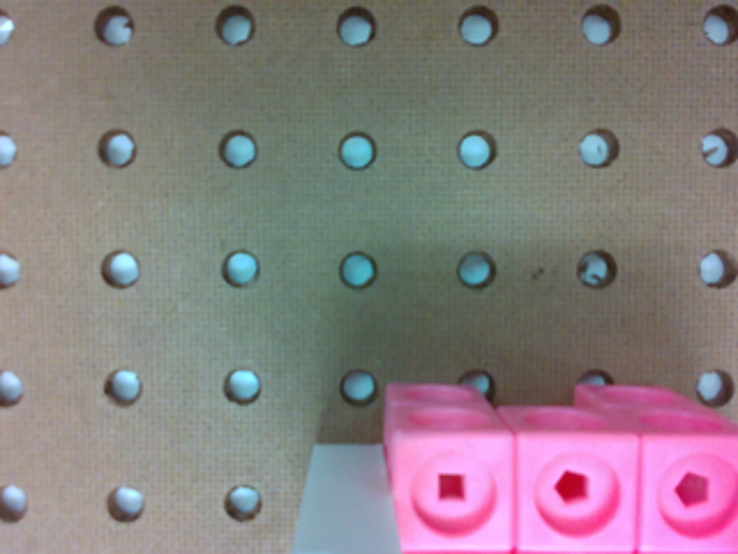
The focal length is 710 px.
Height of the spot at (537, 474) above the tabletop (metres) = 0.038
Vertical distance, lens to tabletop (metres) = 0.150
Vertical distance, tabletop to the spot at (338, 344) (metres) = 0.000
